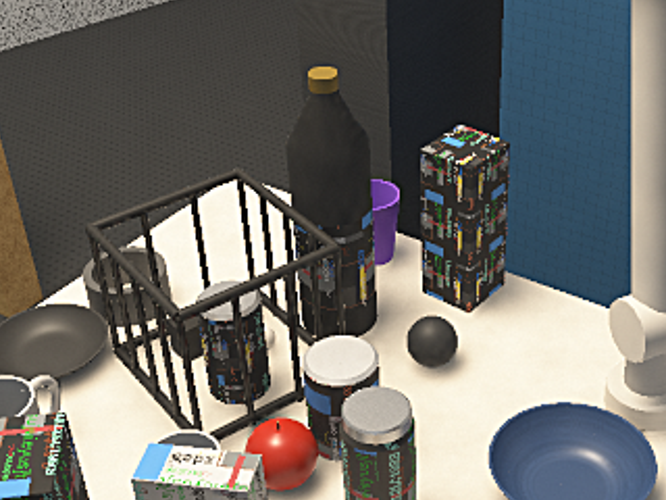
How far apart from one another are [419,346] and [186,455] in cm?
36.5

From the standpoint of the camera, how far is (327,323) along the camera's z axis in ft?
4.124

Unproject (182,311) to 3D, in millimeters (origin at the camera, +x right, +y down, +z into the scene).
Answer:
(-139, 57, 1040)

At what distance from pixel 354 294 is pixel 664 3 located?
0.477 m

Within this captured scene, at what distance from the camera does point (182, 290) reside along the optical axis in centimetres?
136.6

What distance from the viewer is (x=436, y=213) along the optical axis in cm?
125.3

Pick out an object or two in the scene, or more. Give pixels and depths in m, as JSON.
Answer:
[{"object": "jar", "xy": [379, 465], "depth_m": 0.949}, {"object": "box", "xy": [465, 215], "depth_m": 1.223}, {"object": "can", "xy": [334, 382], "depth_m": 1.048}]

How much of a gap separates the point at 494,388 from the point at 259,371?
0.252 m

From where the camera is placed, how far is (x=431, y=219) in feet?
4.143

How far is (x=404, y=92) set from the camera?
233.8cm

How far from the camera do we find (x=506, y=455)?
1072 millimetres

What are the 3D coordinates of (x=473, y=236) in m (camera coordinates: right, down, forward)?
(0.157, -0.015, 1.237)

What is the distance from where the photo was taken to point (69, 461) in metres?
0.956

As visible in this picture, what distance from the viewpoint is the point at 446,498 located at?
1060 millimetres
